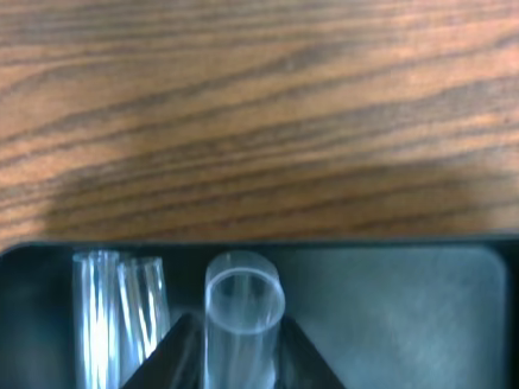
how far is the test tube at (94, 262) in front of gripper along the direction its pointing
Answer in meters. 0.039 m along the approach axis.
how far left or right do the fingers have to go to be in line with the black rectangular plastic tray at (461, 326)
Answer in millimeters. That's 81 mm right.
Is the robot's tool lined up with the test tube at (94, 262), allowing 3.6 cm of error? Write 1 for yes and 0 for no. 0
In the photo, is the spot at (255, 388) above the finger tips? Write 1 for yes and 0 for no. 0.
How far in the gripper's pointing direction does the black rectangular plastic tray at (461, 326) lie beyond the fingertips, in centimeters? The black rectangular plastic tray at (461, 326) is 3.7 cm ahead.
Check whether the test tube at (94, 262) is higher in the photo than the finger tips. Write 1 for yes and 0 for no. 1.
